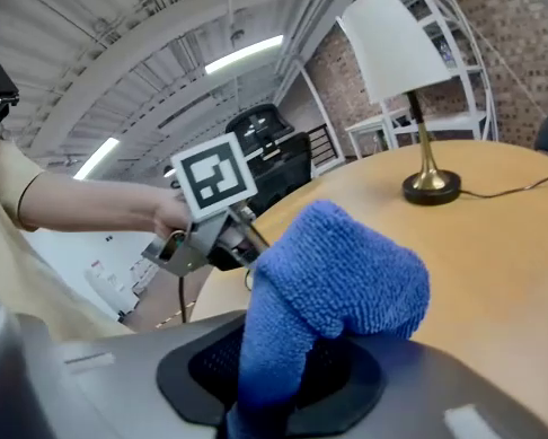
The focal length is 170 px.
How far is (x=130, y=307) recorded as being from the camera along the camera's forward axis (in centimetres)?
260.5

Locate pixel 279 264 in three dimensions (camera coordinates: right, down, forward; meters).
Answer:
(0.002, 0.017, 0.064)

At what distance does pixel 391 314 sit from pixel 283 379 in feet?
0.183

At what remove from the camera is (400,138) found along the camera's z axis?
191.6 cm

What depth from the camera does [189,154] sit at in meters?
0.142

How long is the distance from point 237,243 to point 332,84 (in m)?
3.660

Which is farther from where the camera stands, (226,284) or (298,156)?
(298,156)

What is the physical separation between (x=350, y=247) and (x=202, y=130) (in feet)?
16.469

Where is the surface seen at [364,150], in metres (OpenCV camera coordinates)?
(1.685, -1.296, 2.842)

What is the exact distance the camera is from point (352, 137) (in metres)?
2.343

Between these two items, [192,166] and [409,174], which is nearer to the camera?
[192,166]

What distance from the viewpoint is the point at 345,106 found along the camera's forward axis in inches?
105.49

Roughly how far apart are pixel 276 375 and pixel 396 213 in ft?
1.139

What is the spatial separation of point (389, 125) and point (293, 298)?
2.188 meters

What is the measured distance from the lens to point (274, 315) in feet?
0.204

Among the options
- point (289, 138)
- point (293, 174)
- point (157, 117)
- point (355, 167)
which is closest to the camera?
point (355, 167)

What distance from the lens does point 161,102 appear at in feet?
8.108

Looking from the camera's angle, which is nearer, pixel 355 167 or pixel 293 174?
pixel 355 167

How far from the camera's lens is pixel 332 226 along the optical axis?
62 mm

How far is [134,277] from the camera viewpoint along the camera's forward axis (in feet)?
9.959

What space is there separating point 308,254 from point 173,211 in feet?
0.508

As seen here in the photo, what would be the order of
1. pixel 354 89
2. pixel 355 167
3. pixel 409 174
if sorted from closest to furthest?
pixel 409 174
pixel 355 167
pixel 354 89

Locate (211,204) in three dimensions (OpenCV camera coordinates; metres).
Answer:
(-0.057, -0.014, 0.150)
